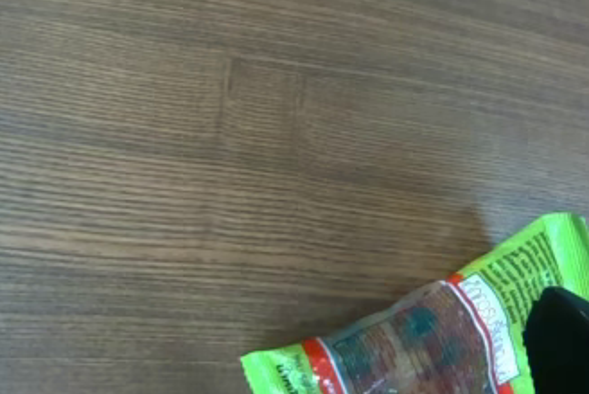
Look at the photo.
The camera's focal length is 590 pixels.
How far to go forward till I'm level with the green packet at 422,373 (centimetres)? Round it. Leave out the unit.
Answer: 10
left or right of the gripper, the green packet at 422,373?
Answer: right
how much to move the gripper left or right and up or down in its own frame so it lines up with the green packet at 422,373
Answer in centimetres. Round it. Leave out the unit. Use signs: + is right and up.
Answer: (7, -13)
